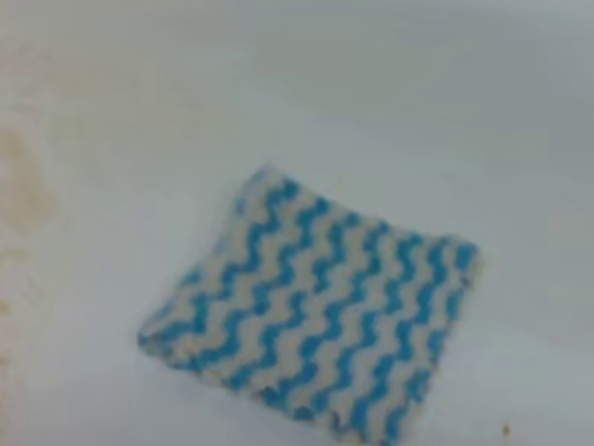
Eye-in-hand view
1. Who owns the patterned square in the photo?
I can't tell from the photo who owns it.
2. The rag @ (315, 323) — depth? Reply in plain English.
I'd say 0.334 meters.
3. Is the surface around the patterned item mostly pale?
Yes, the surface is mostly a pale, whitish colour.
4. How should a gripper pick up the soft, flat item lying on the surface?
Pinch a corner or edge gently
